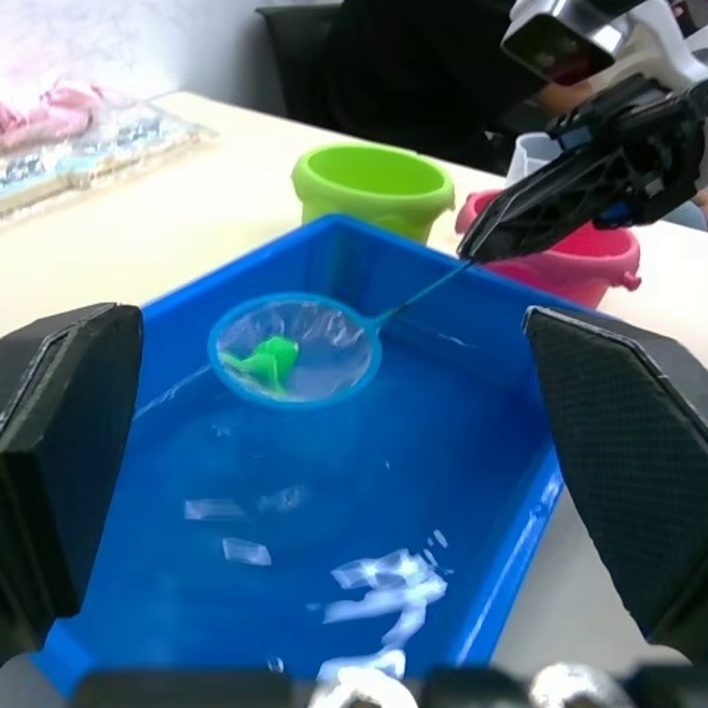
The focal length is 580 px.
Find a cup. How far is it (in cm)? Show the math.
Position in the image: (403, 180)
Edges: (292, 175), (453, 203)
Apparent size = sqrt((453 - 292)^2 + (203 - 175)^2) = 163 px
Physical size ≈ 11.5 cm
Distance from the camera = focal length * physical size / apparent size = 580 * 11.5 / 163 = 40.9 cm
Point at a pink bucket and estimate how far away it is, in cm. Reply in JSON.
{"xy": [593, 261], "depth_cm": 31.3}
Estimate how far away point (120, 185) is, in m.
0.59
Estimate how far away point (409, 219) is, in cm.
38.2
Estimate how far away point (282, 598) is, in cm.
22.3
